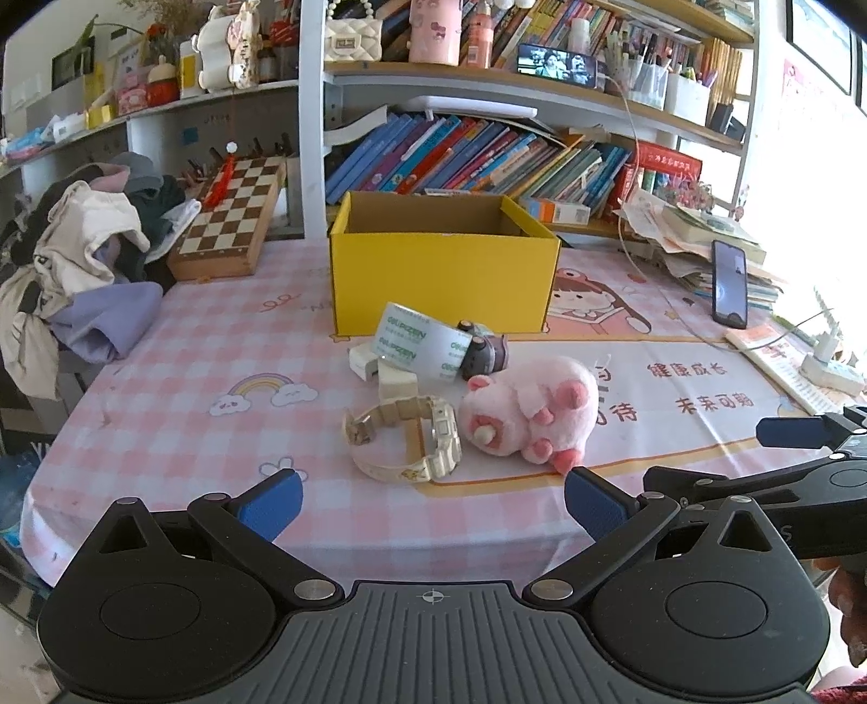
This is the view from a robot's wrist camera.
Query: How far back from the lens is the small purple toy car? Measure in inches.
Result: 14.5 inches
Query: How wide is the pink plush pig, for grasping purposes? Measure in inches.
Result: 4.0 inches
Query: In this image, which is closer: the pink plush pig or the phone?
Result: The pink plush pig
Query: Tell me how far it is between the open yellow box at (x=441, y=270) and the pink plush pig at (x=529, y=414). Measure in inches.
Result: 7.5 inches
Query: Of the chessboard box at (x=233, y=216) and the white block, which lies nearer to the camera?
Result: The white block
